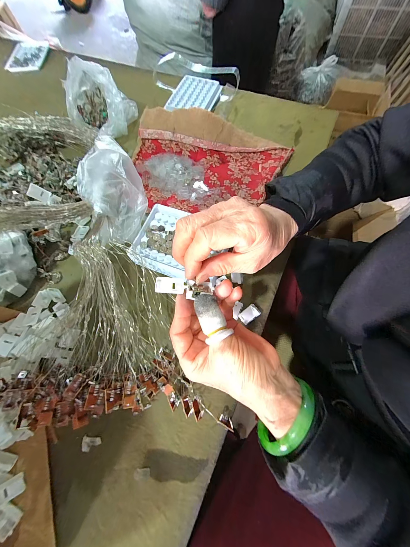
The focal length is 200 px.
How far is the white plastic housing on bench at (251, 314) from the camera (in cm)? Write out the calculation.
Opposite edges: (240, 321), (257, 307)
Real size ≈ 2.9 cm
Size in the image = sqrt((257 - 240)^2 + (321 - 307)^2) = 22 px
Distance from the camera = focal length * real size / size in the image = 200 * 2.9 / 22 = 26.4 cm
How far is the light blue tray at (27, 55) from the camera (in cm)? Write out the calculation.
Opposite edges: (4, 69), (48, 44)
Real size ≈ 14.1 cm
Size in the image = sqrt((48 - 4)^2 + (69 - 44)^2) = 51 px
Distance from the camera = focal length * real size / size in the image = 200 * 14.1 / 51 = 55.3 cm
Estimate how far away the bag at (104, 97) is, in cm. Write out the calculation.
Opposite edges: (63, 81), (137, 118)
Real size ≈ 16.3 cm
Size in the image = sqrt((137 - 63)^2 + (118 - 81)^2) = 83 px
Distance from the camera = focal length * real size / size in the image = 200 * 16.3 / 83 = 39.3 cm
